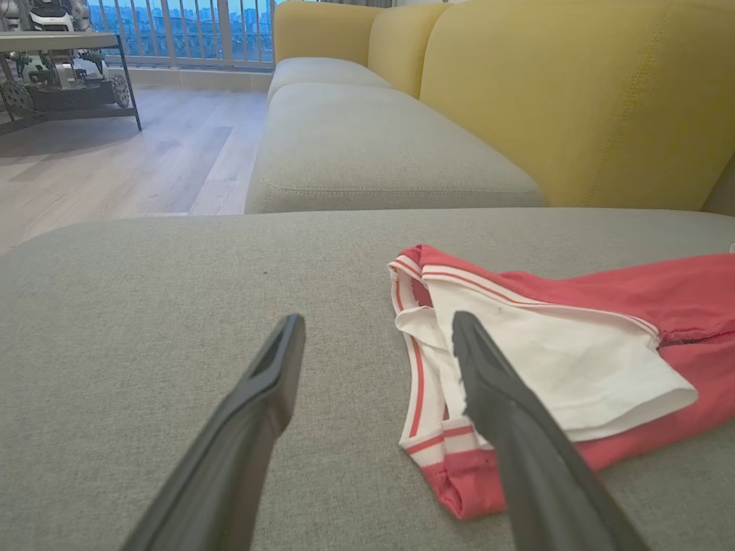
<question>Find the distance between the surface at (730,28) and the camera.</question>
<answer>52.0 cm</answer>
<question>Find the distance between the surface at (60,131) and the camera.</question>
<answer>185.3 cm</answer>
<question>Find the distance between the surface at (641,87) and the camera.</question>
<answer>56.2 cm</answer>
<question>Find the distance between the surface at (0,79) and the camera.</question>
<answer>189.7 cm</answer>
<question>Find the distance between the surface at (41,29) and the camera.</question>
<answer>191.2 cm</answer>
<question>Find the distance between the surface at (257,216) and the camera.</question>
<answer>44.0 cm</answer>
